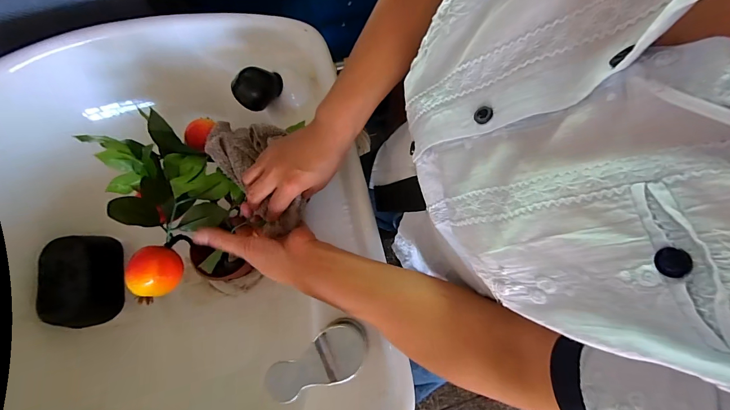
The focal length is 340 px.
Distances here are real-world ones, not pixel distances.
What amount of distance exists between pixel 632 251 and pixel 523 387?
14.6 centimetres

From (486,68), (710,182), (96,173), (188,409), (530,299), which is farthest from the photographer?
(96,173)

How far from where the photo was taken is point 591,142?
161mm

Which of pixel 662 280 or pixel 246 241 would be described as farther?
pixel 246 241

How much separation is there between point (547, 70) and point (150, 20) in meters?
0.511

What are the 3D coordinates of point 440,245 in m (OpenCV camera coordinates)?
(0.071, 0.038, 0.322)

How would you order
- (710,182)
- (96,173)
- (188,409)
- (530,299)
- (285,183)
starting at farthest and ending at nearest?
(96,173) > (188,409) > (285,183) > (530,299) > (710,182)

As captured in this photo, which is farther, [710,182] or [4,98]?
[4,98]

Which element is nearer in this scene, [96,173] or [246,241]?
[246,241]

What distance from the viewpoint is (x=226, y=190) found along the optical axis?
0.442 metres

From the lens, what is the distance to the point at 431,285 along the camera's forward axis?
0.996 feet

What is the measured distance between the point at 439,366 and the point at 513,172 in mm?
176

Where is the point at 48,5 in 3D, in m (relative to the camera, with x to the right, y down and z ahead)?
(-0.441, -0.278, 0.478)

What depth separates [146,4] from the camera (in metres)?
0.514

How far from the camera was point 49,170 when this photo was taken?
1.696ft

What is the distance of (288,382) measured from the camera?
301mm

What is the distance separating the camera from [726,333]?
116 millimetres

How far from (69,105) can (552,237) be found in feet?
2.098

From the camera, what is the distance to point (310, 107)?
0.470 metres

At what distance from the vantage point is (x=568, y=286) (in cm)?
16.6

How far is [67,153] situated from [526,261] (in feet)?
2.123

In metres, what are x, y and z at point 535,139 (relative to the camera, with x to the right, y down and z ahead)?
(0.094, -0.036, 0.188)

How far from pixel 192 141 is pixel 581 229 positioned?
469mm
